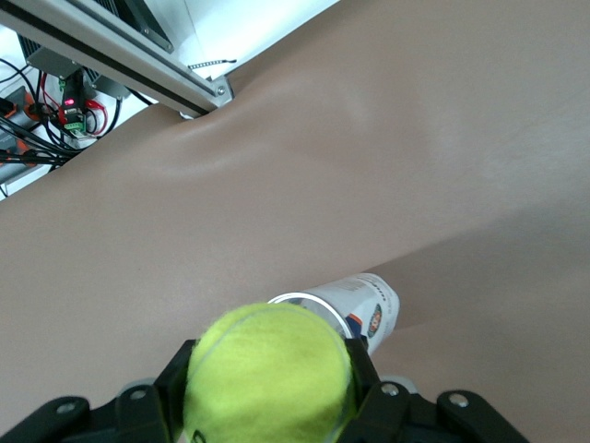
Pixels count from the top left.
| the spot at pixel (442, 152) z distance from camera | 39cm |
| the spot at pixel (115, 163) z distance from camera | 54cm |
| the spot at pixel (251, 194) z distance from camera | 46cm |
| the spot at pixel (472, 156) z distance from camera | 38cm |
